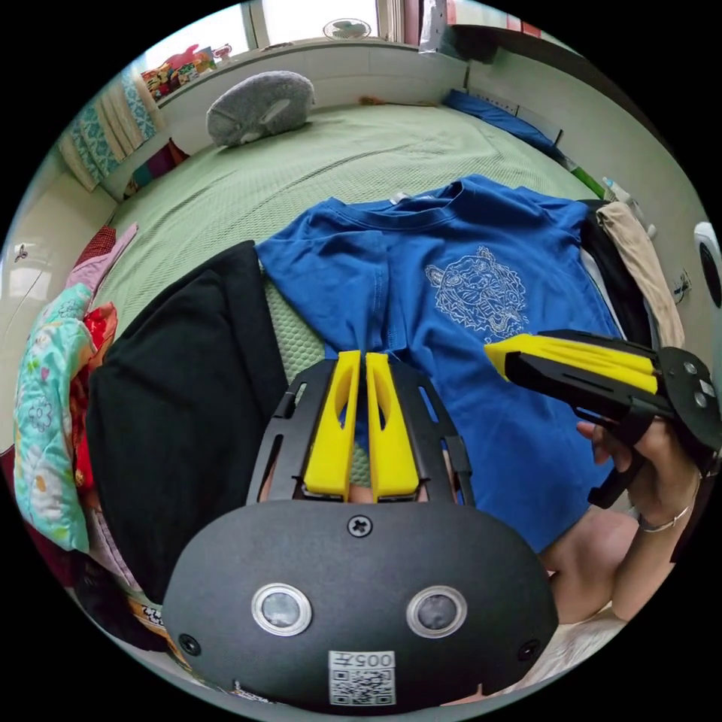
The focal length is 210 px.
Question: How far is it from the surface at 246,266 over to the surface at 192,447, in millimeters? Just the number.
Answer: 218

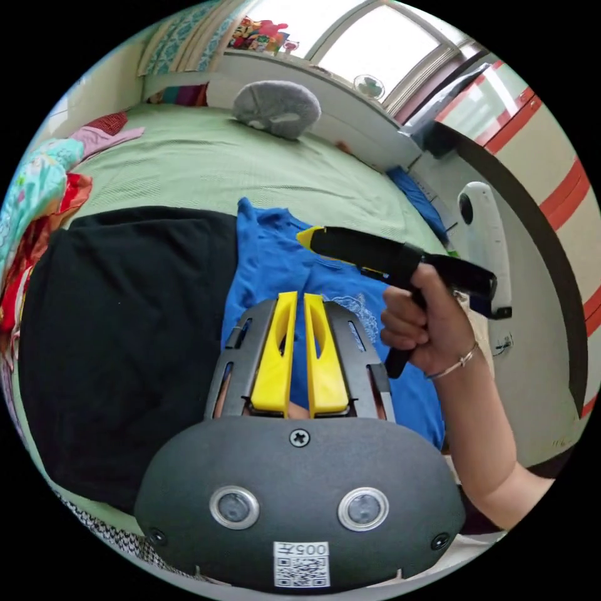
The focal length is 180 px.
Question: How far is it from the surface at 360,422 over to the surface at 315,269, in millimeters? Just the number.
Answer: 344

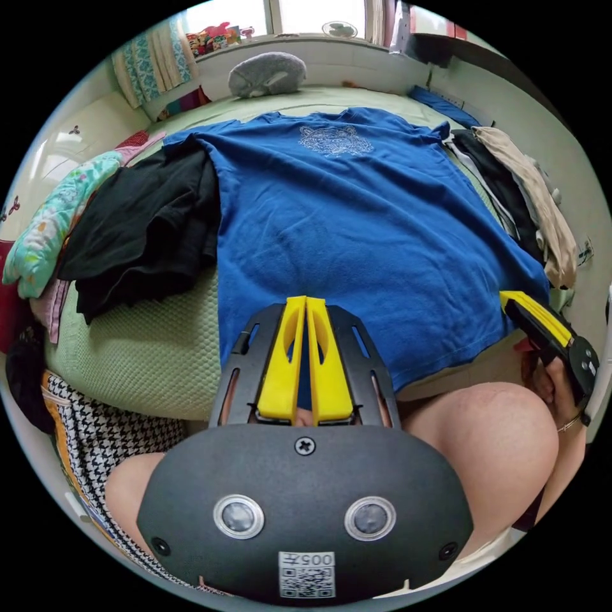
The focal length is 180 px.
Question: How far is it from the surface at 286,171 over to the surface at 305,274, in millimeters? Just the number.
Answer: 202

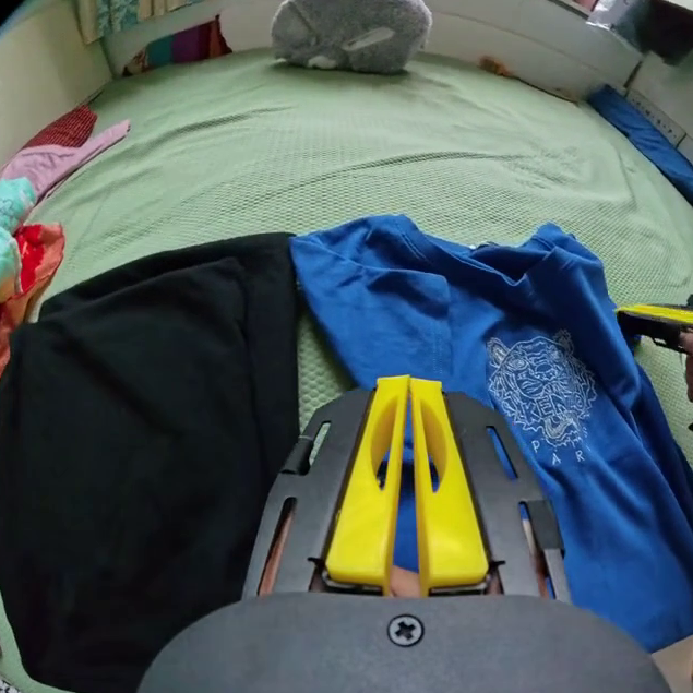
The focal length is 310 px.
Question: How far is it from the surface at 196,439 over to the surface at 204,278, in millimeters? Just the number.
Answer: 145

